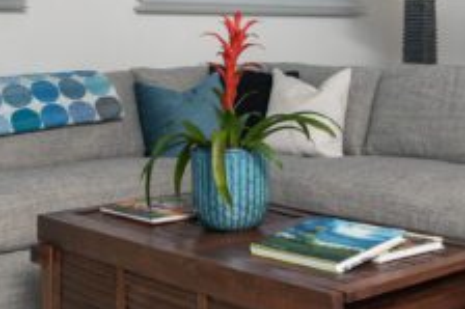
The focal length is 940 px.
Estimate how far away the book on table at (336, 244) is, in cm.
200.4
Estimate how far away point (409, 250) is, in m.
2.053
